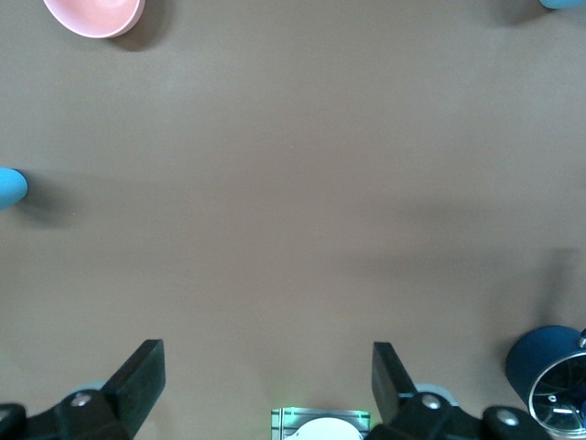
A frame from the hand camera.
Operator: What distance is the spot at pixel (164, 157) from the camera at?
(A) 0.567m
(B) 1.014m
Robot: A
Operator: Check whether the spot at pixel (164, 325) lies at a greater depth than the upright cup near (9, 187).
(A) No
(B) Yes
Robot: B
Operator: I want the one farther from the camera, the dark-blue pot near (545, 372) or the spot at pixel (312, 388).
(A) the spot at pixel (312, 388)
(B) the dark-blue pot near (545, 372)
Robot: A
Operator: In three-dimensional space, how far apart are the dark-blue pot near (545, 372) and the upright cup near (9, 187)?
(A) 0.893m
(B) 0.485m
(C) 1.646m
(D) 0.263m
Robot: A
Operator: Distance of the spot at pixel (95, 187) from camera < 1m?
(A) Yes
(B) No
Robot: A
